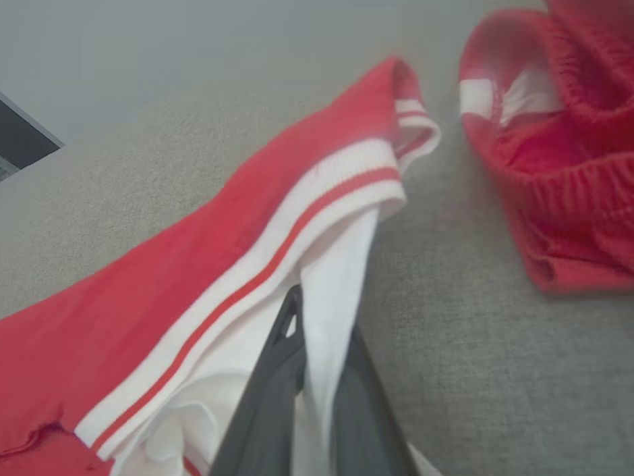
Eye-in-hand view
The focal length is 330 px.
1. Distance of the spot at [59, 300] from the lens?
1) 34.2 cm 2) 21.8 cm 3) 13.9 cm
2
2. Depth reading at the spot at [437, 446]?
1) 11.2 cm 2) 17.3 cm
1
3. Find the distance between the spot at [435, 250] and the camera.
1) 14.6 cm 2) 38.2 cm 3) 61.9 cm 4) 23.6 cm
1
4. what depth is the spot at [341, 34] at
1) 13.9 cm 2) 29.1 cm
2
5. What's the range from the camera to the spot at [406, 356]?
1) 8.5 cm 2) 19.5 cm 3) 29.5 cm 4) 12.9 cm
4
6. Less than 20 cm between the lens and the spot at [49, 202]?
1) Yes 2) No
2
